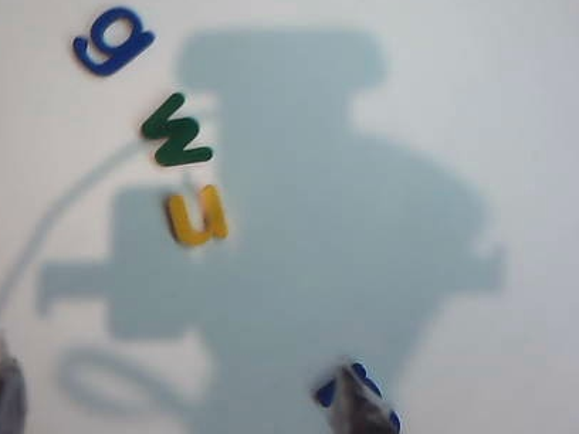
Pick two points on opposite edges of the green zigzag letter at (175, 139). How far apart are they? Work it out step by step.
Physical size ≈ 2.7 cm
Edges: (159, 107), (187, 162)
Apparent size = √((187 - 159)² + (162 - 107)²) = 62 px
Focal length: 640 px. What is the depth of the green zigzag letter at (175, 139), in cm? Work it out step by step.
Depth = focal length · physical size / apparent size = 640 · 2.7 / 62 = 27.9 cm
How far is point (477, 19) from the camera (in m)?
0.287
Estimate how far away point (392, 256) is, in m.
0.280
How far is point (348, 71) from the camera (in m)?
0.284
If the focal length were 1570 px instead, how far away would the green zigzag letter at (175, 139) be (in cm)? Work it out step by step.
Depth = focal length · physical size / apparent size = 1570 · 2.7 / 62 = 68.4 cm
